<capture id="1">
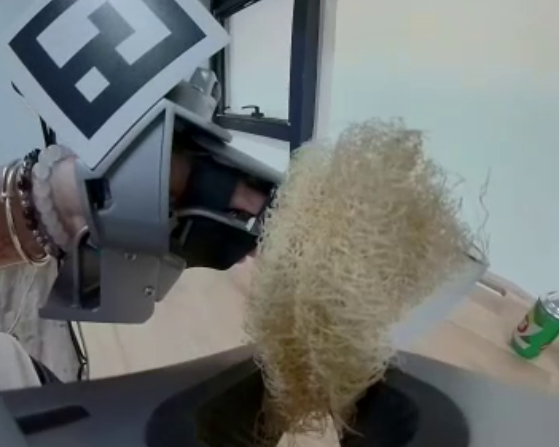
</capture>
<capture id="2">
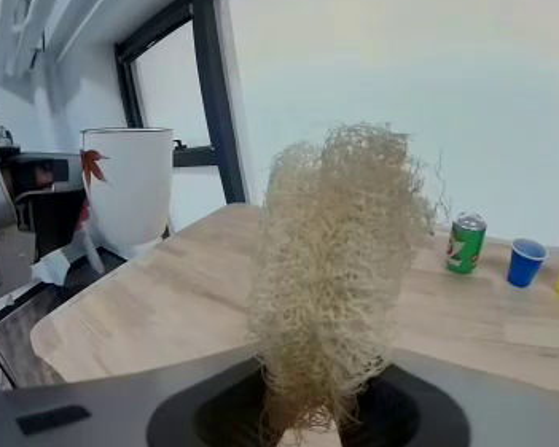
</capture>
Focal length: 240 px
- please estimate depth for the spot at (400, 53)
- Roughly 69.1 centimetres.
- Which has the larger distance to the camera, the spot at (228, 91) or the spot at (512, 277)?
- That would be the spot at (228, 91).
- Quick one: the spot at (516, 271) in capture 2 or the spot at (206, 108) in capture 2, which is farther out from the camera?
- The spot at (206, 108) in capture 2 is more distant.
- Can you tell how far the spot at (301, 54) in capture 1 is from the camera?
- The spot at (301, 54) in capture 1 sits about 94.8 centimetres away.
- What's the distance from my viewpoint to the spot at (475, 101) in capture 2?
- Approximately 61.9 centimetres.
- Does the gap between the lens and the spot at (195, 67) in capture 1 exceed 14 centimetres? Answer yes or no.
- no
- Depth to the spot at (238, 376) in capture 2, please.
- About 7.5 centimetres from the camera.
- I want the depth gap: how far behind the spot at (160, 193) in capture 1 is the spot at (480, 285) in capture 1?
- Estimated 33.6 centimetres.
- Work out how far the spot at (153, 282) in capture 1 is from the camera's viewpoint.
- I'd say 11.1 centimetres.
